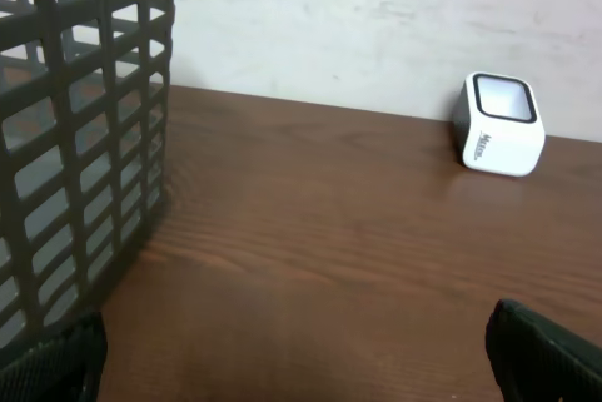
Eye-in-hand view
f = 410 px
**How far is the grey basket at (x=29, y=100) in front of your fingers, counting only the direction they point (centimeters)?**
7.6 cm

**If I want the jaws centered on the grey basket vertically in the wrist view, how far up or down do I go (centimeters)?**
Up: 3.2 cm

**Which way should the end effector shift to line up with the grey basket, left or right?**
Left

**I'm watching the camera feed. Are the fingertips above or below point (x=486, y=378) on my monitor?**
Above

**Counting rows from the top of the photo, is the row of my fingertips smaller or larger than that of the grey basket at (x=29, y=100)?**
Larger

